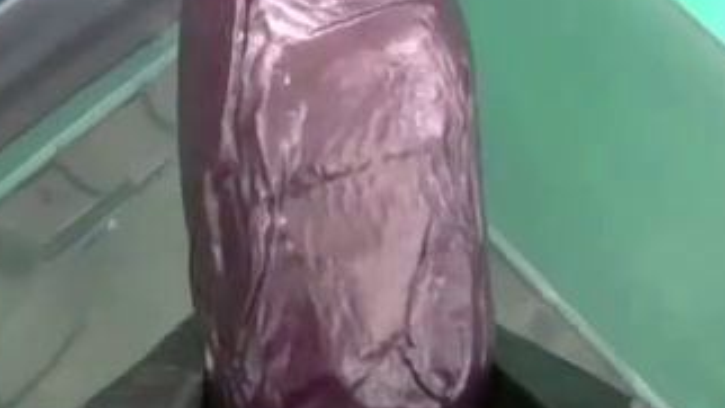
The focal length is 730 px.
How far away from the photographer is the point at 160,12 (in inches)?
7.25

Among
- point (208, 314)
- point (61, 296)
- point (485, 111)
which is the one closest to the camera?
point (208, 314)

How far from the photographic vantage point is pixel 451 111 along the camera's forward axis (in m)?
0.086

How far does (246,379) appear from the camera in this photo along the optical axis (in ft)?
0.256

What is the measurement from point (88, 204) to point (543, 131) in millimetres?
115

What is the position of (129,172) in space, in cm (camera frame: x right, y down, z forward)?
(-5.7, -0.8, 17.3)

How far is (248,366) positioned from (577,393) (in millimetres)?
35

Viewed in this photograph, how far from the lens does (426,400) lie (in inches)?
3.13

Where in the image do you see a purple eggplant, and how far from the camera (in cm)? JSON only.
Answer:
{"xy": [336, 226], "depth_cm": 8.0}

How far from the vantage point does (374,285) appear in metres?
0.080

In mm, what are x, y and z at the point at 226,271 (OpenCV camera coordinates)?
(-15, 7, 80)

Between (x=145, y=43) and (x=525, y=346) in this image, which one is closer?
(x=525, y=346)

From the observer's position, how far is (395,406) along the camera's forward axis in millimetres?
78

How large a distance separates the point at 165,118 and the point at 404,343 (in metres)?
0.118

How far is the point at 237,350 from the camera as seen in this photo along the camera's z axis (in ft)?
0.258

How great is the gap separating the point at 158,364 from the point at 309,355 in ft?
0.060

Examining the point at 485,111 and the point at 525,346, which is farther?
the point at 485,111

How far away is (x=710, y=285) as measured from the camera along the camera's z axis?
0.191 m
